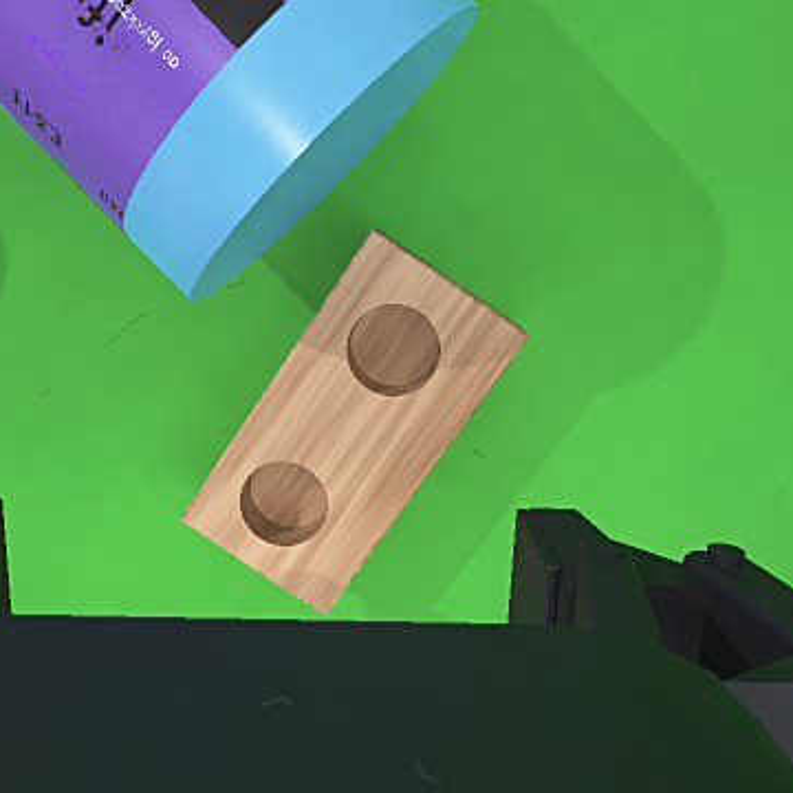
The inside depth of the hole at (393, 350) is 1.1 cm.
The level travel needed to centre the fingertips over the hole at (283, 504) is 0.4 cm.
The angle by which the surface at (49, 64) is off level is 34°.
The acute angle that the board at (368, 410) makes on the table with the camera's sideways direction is 56°.
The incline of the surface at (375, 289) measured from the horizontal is 0°.
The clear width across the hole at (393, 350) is 1.8 cm.
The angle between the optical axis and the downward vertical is 11°.
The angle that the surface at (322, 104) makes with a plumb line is 83°.
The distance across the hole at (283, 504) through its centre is 1.8 cm.
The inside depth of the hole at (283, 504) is 1.1 cm.
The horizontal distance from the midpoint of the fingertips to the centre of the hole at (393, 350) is 3.4 cm.
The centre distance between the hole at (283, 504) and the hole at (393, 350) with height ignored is 3.8 cm.
